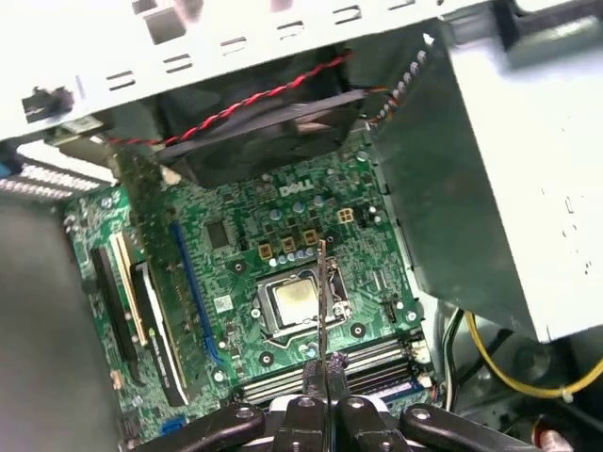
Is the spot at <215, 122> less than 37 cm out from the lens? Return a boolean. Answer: true
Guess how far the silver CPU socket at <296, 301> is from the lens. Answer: I'd say 28.7 cm.
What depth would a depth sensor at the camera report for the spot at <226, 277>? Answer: I'd say 29.2 cm.
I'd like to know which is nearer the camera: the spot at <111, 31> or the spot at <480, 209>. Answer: The spot at <480, 209>, I think.
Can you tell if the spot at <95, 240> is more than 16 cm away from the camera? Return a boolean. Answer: true
